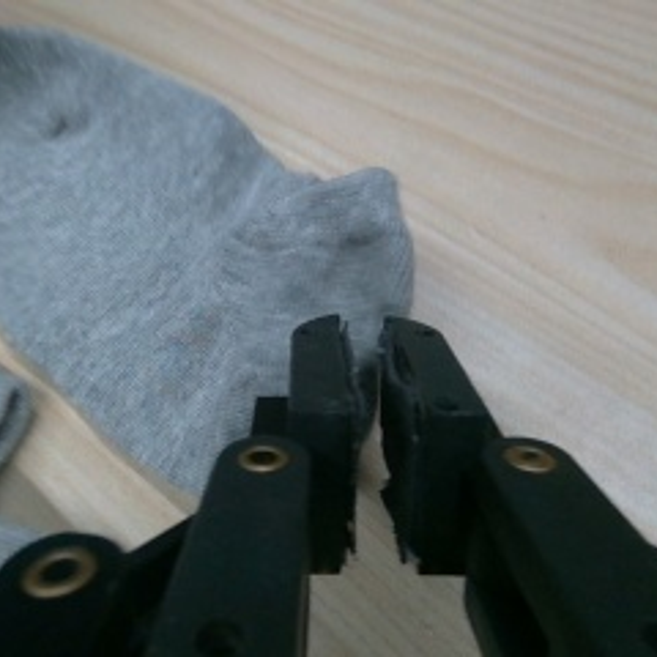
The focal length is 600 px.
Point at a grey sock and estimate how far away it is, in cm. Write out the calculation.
Position in the image: (149, 253)
Edges: (15, 344), (235, 118)
Size in pixels = sqrt((235 - 15)^2 + (344 - 118)^2) = 315 px
Actual size: about 8.0 cm
Depth = focal length * actual size / size in pixels = 600 * 8.0 / 315 = 15.2 cm
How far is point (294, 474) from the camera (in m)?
0.065
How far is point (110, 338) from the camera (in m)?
0.125
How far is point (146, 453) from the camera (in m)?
0.113
